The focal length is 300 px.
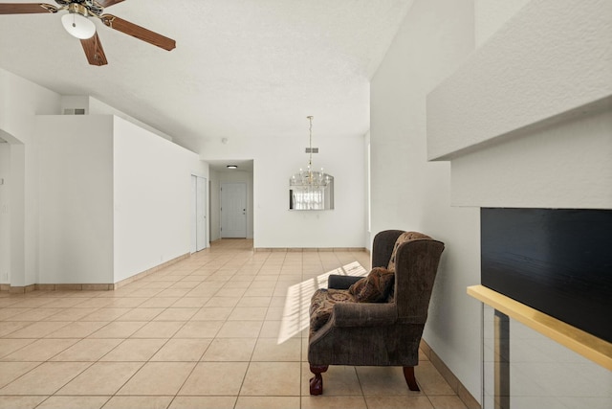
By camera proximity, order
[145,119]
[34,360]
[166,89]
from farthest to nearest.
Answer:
1. [145,119]
2. [166,89]
3. [34,360]

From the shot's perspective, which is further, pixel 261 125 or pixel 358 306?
pixel 261 125

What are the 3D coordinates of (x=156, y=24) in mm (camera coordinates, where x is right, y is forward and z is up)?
(-1535, 3049, 1844)

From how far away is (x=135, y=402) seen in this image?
77.2 inches

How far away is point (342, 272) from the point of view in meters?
5.64

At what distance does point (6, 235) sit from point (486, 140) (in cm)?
621

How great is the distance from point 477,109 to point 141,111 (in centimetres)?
661

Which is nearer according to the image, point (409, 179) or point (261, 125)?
point (409, 179)

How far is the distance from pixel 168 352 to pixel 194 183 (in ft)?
19.9

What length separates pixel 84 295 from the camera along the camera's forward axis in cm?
434

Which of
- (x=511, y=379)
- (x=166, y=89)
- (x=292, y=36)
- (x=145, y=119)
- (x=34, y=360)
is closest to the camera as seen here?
(x=511, y=379)

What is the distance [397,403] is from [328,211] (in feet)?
21.2

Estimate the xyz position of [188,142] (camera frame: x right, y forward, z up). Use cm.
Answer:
(-326, 828, 173)

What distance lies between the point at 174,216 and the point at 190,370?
4.90m

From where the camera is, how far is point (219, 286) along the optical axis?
4762mm

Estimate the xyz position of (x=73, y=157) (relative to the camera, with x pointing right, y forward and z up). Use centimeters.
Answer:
(-362, 462, 73)

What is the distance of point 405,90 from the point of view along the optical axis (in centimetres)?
288

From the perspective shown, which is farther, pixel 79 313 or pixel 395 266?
pixel 79 313

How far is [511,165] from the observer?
0.76m

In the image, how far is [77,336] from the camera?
298cm

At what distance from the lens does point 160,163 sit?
6.07m

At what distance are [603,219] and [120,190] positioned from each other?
18.2ft

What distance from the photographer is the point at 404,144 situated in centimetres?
291
